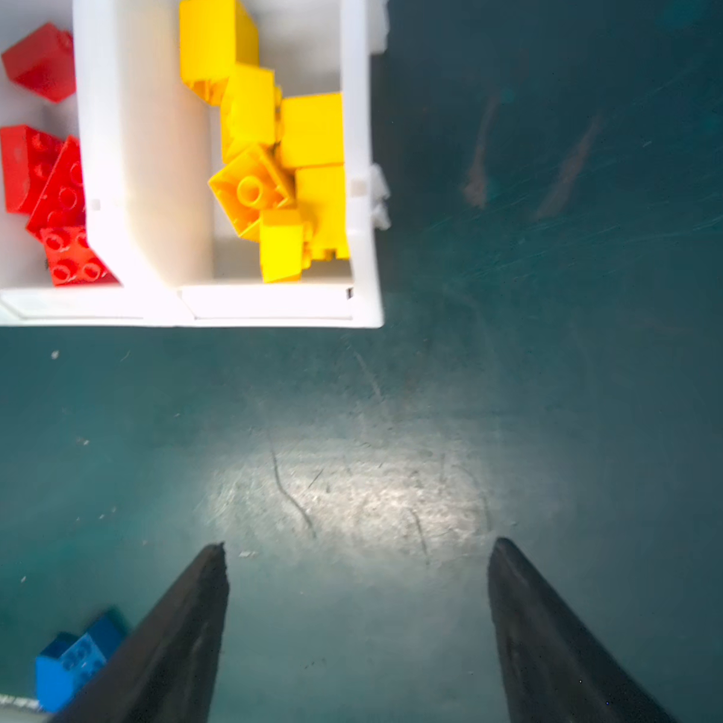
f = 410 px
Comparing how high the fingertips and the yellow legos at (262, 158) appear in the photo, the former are lower.
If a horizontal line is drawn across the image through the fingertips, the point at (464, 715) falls below it.
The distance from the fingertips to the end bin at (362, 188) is 126 mm.
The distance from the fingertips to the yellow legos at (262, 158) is 179 mm.
